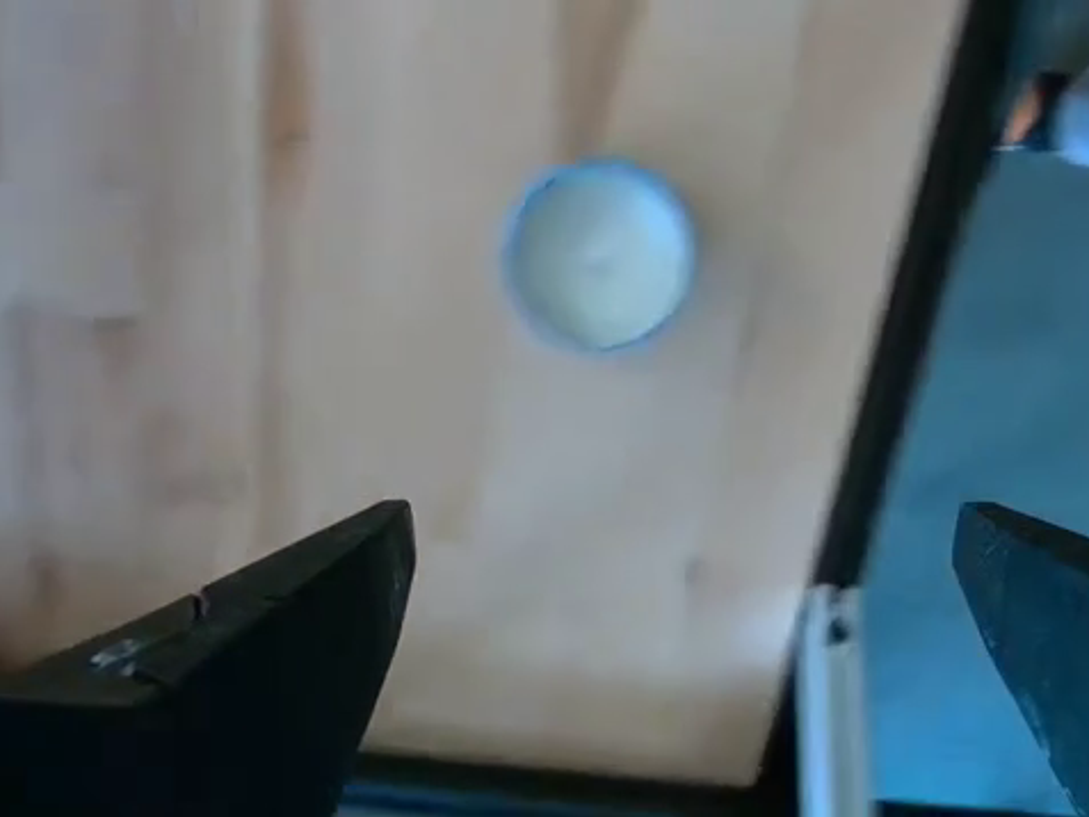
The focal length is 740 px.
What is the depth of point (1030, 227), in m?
1.10
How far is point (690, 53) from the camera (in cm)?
24.8
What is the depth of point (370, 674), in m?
0.09
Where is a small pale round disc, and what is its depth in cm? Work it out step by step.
Pixel: (599, 252)
Edge pixels: (503, 255), (695, 255)
Apparent size = 695 − 503 = 192 px
Real size ≈ 6.0 cm
Distance = focal length × real size ÷ apparent size = 740 × 6.0 ÷ 192 = 23.1 cm
